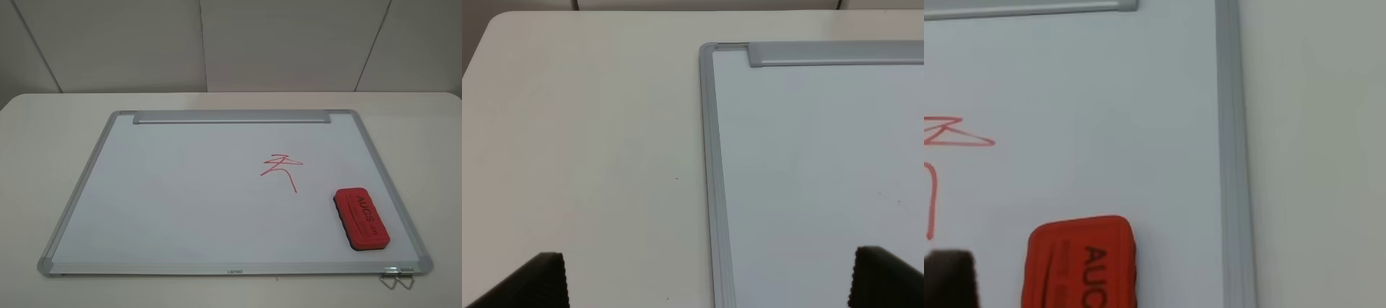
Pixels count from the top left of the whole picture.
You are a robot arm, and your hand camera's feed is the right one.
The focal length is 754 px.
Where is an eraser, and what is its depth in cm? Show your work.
Pixel: (1080, 298)
Opposite edges: (1021, 300), (1135, 300)
Size in pixels = 1135 - 1021 = 114 px
True size ~ 5.9 cm
Depth = focal length * true size / size in pixels = 754 * 5.9 / 114 = 39.0 cm
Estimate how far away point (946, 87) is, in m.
0.523
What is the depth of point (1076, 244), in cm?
41.4
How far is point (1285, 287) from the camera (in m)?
0.409
